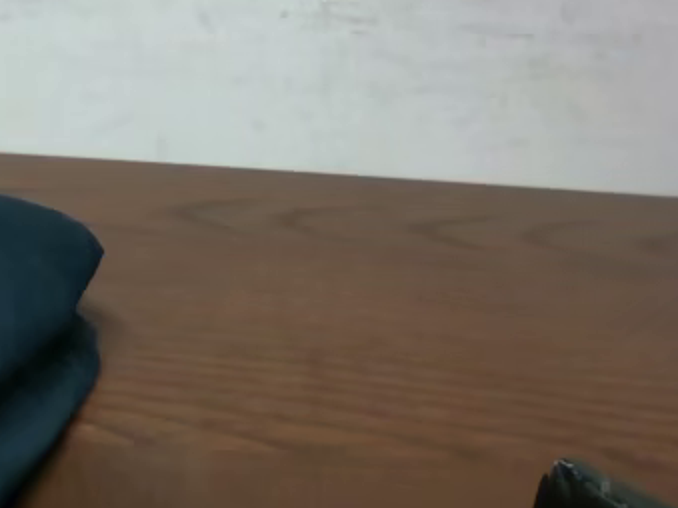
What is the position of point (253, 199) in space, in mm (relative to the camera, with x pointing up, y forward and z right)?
(47, 555, -75)

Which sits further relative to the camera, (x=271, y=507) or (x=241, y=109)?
(x=241, y=109)

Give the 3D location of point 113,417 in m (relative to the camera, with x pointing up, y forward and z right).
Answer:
(-0.083, 0.317, -0.115)

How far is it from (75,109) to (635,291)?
47.9 centimetres

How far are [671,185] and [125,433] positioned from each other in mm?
566

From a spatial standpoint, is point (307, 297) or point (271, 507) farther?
point (307, 297)

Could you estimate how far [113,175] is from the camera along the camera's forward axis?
21.97 inches

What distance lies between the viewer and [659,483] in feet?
1.134

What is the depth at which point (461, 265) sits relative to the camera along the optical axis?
19.90 inches

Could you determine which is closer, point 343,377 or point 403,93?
point 343,377

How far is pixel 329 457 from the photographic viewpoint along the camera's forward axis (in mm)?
321

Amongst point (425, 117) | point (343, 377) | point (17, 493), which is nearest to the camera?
point (17, 493)

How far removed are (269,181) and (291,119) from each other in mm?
59

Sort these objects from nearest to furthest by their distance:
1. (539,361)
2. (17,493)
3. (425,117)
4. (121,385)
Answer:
(17,493)
(121,385)
(539,361)
(425,117)

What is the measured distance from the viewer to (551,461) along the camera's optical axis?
345 millimetres

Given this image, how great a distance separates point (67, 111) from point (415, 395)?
400mm

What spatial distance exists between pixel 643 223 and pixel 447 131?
0.189 meters

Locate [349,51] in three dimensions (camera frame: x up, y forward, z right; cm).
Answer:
(17.3, 56.6, 0.6)

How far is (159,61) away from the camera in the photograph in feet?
1.801

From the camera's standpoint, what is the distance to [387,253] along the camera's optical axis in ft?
1.665

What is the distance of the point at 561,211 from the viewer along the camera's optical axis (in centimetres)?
61.7

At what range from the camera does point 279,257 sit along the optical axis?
0.478 m

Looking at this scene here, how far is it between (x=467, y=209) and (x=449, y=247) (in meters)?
0.080
